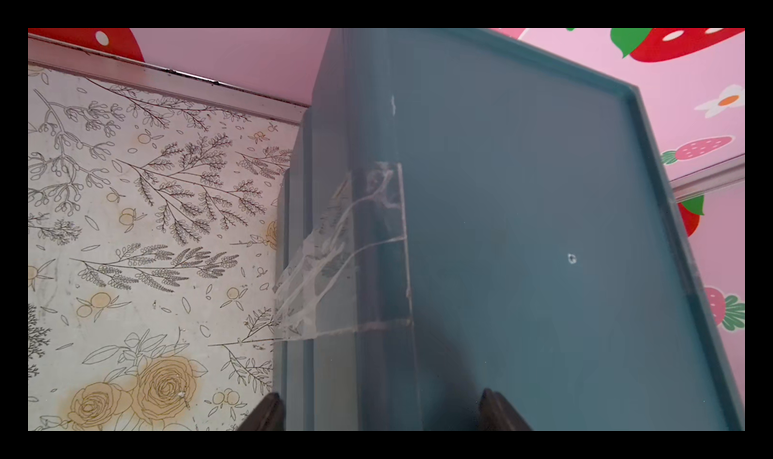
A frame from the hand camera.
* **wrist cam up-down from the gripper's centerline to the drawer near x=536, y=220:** Up by 1.0 inches
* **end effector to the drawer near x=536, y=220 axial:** 2.4 inches
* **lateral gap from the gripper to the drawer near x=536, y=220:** Right by 2.5 inches
